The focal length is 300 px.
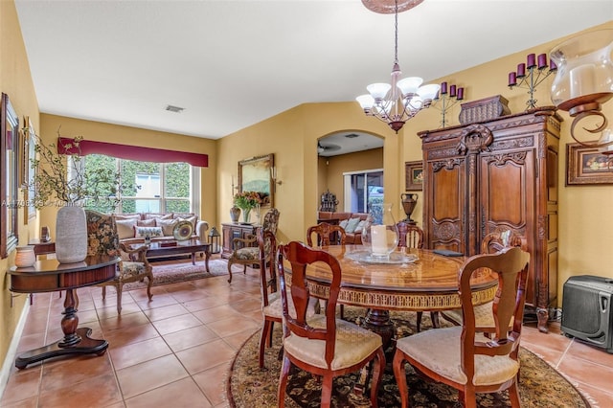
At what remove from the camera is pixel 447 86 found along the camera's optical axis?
365cm

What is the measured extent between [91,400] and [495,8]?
4003mm

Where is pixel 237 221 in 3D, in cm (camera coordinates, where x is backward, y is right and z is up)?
(-582, -135, -35)

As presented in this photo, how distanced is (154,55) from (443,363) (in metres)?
3.73

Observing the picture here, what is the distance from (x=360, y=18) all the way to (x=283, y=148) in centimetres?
281

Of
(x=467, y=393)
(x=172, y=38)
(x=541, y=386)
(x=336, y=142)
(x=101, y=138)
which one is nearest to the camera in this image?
(x=467, y=393)

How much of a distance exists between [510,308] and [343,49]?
2.75 m

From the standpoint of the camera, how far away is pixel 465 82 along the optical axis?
11.7 ft

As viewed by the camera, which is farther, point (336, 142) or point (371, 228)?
point (336, 142)

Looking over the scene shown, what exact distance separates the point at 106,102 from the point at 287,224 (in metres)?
3.43

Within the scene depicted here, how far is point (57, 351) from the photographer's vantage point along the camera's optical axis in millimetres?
2230

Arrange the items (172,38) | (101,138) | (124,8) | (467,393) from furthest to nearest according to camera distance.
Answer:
(101,138), (172,38), (124,8), (467,393)

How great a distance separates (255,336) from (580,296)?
8.97ft

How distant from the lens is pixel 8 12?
84.7 inches

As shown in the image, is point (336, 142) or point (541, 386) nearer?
point (541, 386)

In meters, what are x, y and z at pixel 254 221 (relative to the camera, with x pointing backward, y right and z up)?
(-5.95, -1.04, -0.35)

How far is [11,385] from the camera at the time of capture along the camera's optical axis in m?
1.90

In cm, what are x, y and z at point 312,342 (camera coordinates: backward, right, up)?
(-154, 3, -72)

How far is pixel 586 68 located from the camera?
1129mm

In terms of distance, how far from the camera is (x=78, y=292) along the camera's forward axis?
3891mm

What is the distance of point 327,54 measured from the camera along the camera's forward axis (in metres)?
3.16

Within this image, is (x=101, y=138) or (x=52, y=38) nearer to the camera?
(x=52, y=38)

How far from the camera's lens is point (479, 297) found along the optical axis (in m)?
1.48
